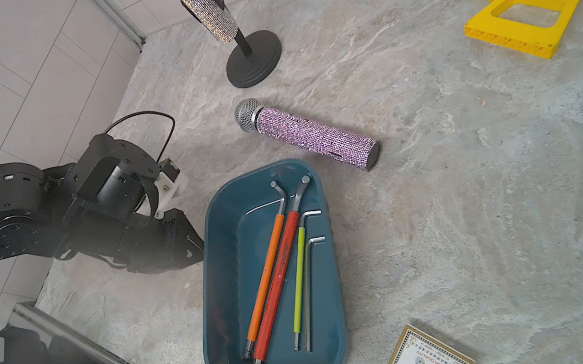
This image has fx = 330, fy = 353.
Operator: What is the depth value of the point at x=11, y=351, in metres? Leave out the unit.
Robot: 0.427
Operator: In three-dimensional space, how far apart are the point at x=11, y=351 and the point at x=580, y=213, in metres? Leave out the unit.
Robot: 0.716
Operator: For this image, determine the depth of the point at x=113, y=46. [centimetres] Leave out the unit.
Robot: 87.8
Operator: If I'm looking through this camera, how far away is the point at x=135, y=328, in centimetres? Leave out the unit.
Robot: 51.8
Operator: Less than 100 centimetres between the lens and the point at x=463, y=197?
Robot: yes
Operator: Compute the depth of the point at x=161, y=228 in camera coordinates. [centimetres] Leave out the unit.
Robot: 40.5
